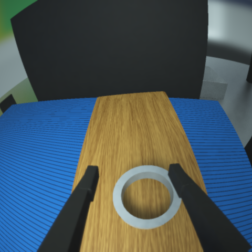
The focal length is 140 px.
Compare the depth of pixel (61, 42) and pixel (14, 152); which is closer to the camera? pixel (14, 152)
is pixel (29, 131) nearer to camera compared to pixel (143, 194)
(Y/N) N
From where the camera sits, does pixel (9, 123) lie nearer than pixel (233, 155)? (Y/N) N
